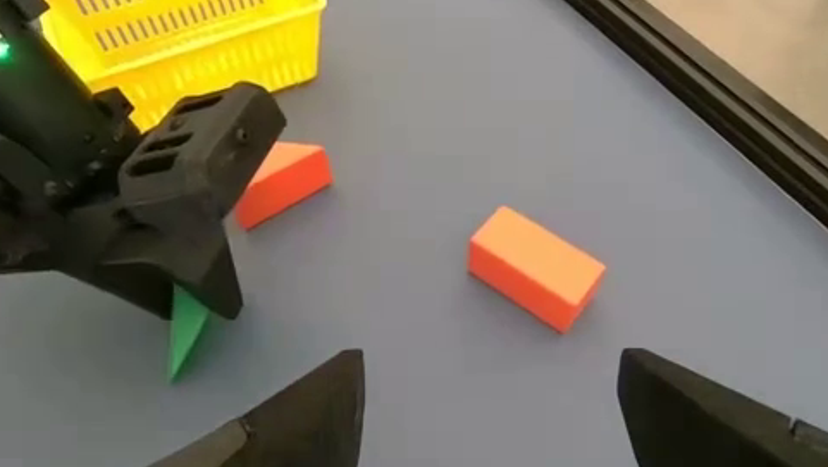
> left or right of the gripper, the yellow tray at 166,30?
For the yellow tray at 166,30, it's left.
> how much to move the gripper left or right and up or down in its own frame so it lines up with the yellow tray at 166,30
Go 19.7 centimetres to the left and 8.0 centimetres up.
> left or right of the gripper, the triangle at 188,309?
For the triangle at 188,309, it's left.
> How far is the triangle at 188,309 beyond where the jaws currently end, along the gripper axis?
Roughly 14.6 centimetres ahead of the tips.
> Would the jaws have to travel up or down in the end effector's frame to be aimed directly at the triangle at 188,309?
In the gripper's frame, pointing straight at the triangle at 188,309 requires the gripper to move down.
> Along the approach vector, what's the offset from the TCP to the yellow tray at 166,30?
Roughly 32.1 centimetres ahead of the tips.
